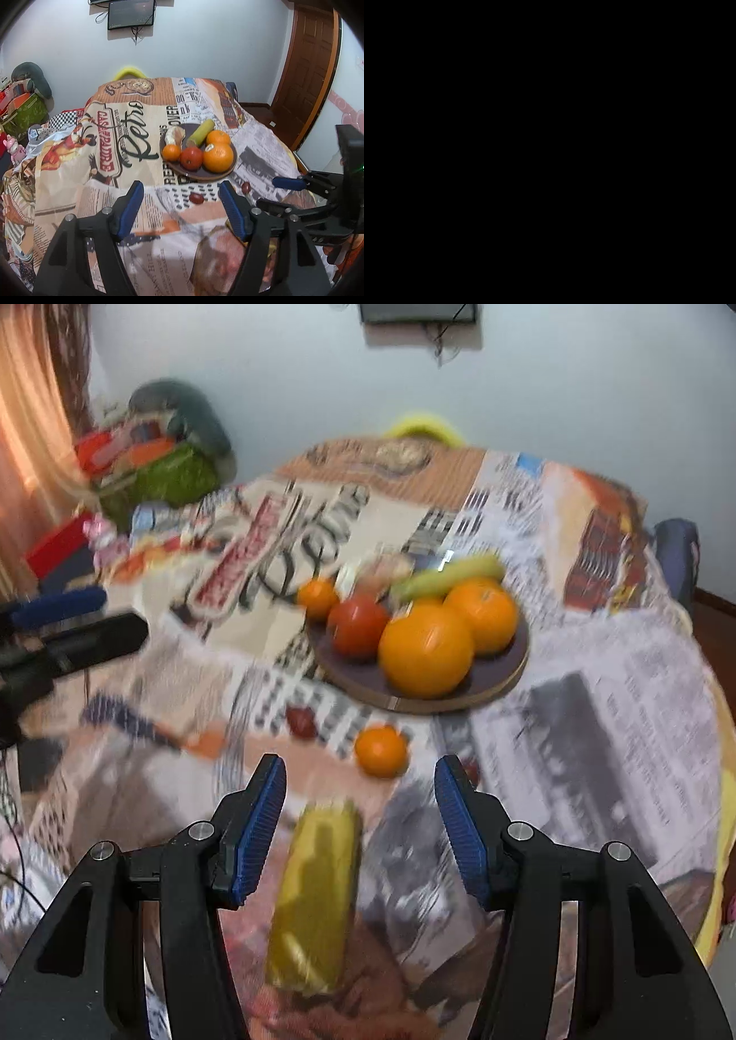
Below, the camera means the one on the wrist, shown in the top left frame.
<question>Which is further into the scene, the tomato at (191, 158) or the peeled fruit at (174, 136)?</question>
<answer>peeled fruit</answer>
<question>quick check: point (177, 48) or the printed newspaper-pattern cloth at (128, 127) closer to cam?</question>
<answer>printed newspaper-pattern cloth at (128, 127)</answer>
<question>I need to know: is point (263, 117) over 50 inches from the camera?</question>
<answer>Yes.</answer>
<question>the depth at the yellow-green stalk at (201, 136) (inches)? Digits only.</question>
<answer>13.5</answer>
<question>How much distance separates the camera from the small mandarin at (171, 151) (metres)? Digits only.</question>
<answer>0.276</answer>
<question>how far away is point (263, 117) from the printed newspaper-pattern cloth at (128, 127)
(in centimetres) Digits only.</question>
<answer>198.7</answer>
